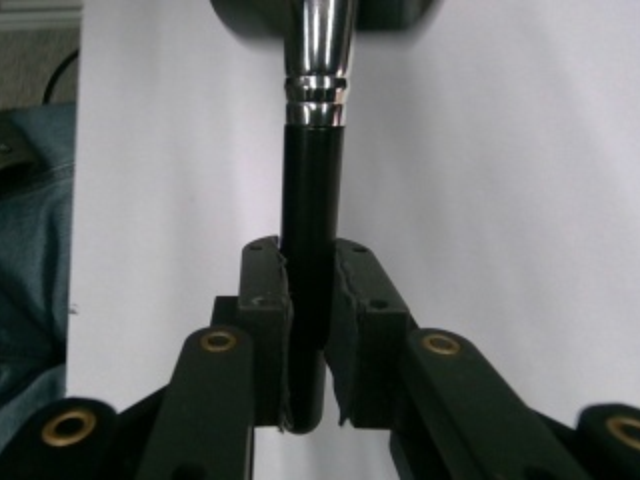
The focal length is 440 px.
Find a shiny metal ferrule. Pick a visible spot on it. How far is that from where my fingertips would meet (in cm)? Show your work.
Where the fingertips would meet: pixel (293, 265), depth ≈ 11.2 cm
Shiny metal ferrule: pixel (317, 43), depth ≈ 7.3 cm
Ahead = object depth - fingertip depth = 7.3 - 11.2 = -3.9 cm
Right of the fingertips ≈ 0.1 cm
Down from the fingertips ≈ -4.0 cm
Distance = sqrt(ahead^2 + right^2 + down^2) = sqrt((-3.9)^2 + 0.1^2 + (-4.0)^2) = 5.6 cm
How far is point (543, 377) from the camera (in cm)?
14.6
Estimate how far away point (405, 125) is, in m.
0.18
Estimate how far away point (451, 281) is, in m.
0.16
